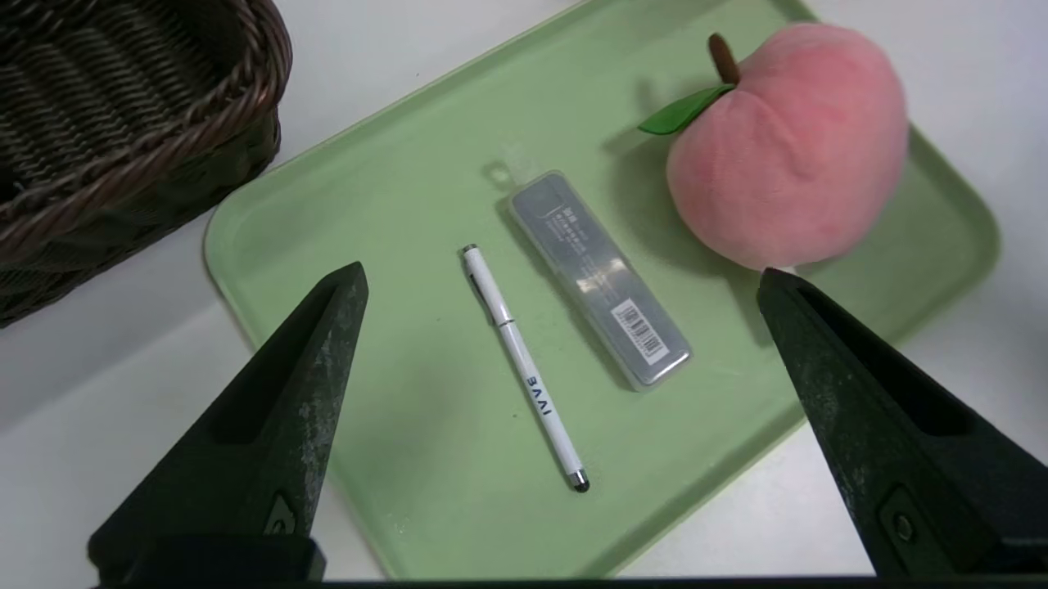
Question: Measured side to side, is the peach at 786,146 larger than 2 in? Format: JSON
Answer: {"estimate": true}

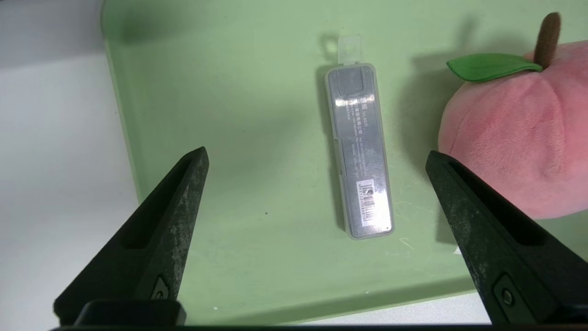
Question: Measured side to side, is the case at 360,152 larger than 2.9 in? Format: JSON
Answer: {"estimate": false}

